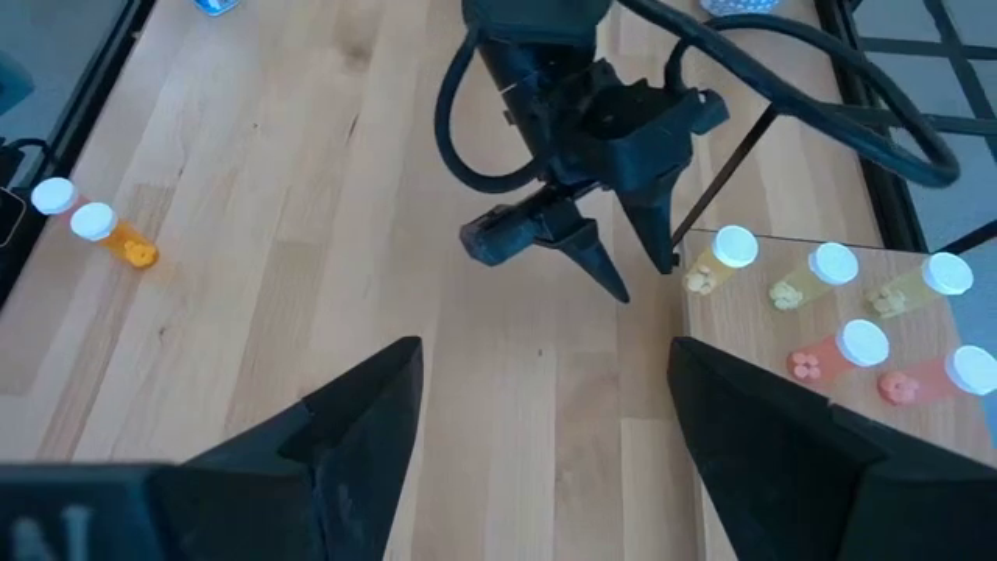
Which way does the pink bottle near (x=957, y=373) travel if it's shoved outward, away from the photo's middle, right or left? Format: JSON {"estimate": "right"}
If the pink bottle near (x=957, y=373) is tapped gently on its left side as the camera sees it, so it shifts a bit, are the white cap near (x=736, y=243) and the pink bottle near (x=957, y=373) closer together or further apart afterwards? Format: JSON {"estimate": "further apart"}
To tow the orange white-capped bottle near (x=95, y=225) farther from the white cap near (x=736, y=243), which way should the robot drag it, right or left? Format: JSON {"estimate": "left"}
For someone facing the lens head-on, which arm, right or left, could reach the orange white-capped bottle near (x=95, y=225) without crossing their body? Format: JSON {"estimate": "right"}
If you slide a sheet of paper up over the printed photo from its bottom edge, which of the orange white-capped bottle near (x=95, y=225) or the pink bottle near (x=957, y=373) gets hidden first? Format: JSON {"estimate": "the pink bottle"}
